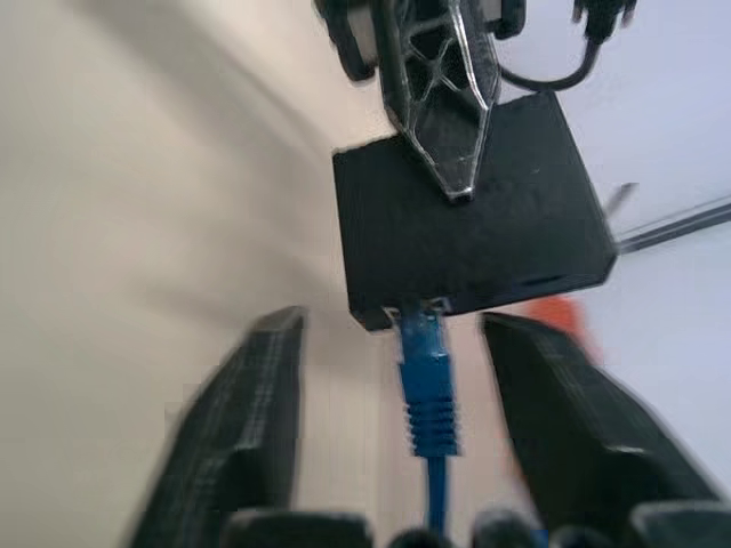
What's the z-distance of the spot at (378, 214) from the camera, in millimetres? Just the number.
114

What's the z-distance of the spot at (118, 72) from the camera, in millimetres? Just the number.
229

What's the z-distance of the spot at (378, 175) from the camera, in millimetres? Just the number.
116

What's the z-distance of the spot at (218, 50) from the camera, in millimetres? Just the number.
299

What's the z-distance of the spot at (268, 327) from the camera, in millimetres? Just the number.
86

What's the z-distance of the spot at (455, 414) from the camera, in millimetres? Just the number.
88

